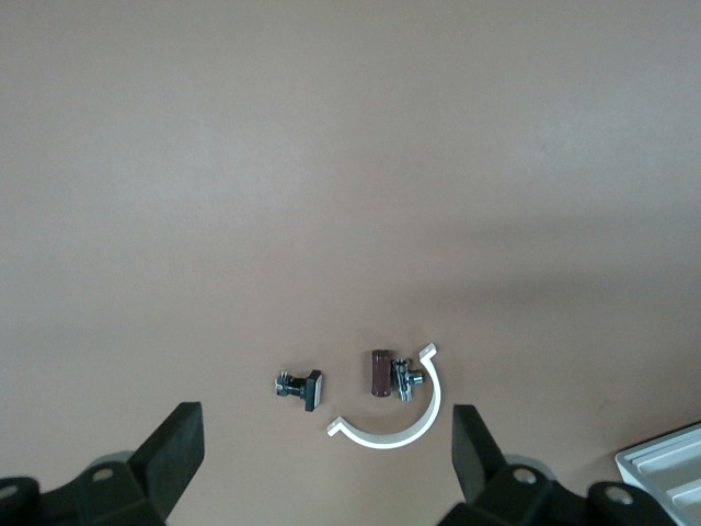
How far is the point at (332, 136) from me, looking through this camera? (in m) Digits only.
0.560

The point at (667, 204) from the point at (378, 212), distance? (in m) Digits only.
0.392

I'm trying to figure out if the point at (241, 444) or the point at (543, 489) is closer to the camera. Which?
point at (543, 489)

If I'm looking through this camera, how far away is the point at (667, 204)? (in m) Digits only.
0.570

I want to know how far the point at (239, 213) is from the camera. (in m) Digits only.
0.579

